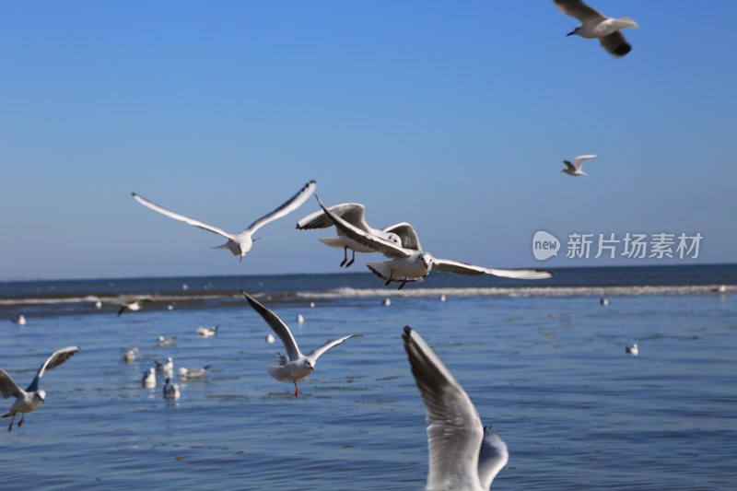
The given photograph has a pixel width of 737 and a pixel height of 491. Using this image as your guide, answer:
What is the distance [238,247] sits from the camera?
9664mm

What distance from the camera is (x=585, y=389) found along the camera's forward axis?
57.3 ft

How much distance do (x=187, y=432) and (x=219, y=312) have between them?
1305 inches

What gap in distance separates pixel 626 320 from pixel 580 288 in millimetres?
31072

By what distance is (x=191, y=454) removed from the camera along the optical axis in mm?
13258

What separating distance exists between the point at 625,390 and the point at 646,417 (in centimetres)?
277

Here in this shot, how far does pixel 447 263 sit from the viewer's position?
918cm

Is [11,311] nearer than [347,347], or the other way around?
[347,347]

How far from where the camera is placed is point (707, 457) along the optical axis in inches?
472

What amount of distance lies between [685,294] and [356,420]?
41.3 meters

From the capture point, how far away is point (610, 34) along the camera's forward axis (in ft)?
40.9

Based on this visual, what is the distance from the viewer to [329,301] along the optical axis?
5731 centimetres

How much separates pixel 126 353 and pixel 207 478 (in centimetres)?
1422

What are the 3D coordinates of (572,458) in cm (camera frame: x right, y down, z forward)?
(245, 255, 1216)

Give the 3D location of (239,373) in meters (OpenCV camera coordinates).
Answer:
(-2.77, 2.76, 21.84)

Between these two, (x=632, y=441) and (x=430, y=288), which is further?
(x=430, y=288)

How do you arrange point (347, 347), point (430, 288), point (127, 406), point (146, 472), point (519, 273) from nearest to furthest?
point (519, 273)
point (146, 472)
point (127, 406)
point (347, 347)
point (430, 288)

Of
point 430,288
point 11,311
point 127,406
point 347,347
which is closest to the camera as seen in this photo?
point 127,406

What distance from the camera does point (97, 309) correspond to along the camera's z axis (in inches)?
2096

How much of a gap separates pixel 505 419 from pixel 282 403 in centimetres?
415

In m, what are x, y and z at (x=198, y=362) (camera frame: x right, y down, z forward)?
(-4.22, 2.90, 25.16)

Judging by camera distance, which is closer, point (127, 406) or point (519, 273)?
point (519, 273)

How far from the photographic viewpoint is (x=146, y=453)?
13406 millimetres
